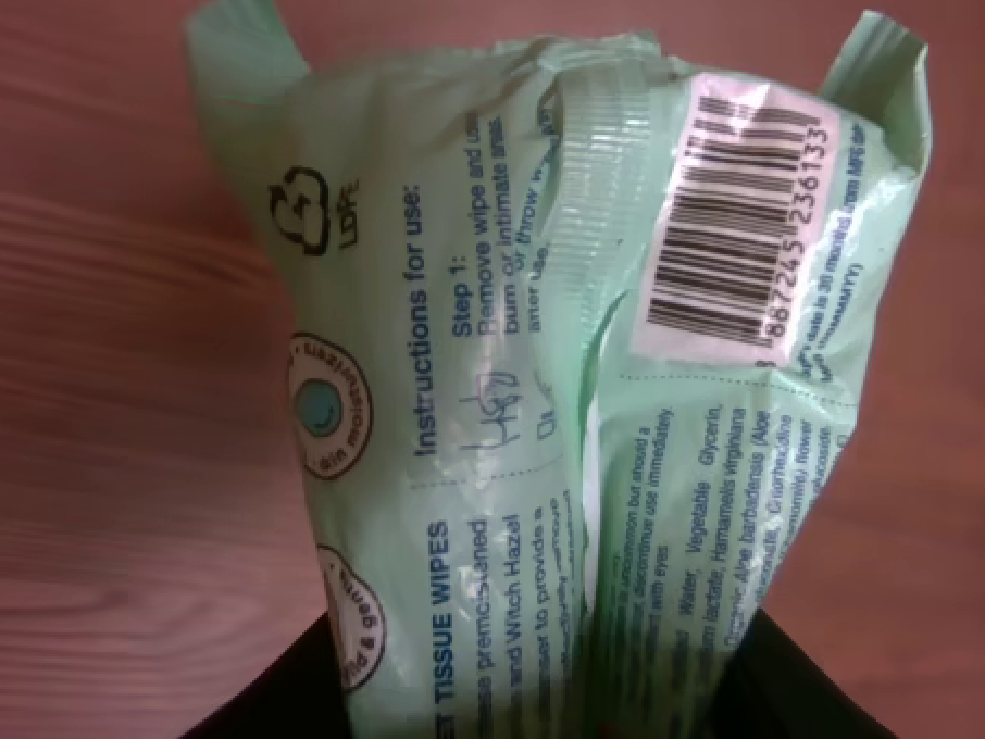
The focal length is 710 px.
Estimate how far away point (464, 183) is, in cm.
6.4
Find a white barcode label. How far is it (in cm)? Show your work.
Pixel: (742, 218)
Endpoints: (706, 361), (773, 86)
Size in the image = √((773 − 706)² + (361 − 86)²) = 283 px
True size ≈ 2.7 cm
Distance = focal length × true size ÷ size in the image = 710 × 2.7 ÷ 283 = 6.8 cm
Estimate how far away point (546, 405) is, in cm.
6.7
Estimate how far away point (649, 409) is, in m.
0.070
